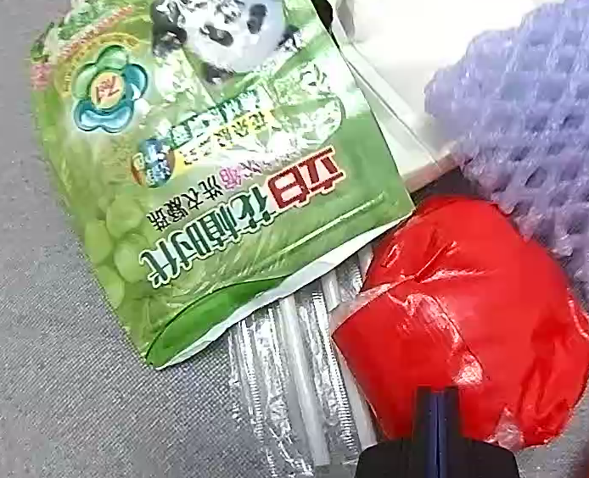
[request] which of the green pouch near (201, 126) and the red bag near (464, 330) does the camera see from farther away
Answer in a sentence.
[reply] Of the green pouch near (201, 126) and the red bag near (464, 330), the one with the larger depth is the green pouch.
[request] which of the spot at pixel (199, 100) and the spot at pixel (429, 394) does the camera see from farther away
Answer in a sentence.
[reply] Of the spot at pixel (199, 100) and the spot at pixel (429, 394), the one with the larger depth is the spot at pixel (199, 100).
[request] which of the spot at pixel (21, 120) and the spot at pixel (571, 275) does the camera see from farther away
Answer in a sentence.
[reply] Of the spot at pixel (21, 120) and the spot at pixel (571, 275), the one with the larger depth is the spot at pixel (21, 120).
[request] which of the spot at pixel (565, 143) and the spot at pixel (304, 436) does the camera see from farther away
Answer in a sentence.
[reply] Of the spot at pixel (565, 143) and the spot at pixel (304, 436), the one with the larger depth is the spot at pixel (304, 436).
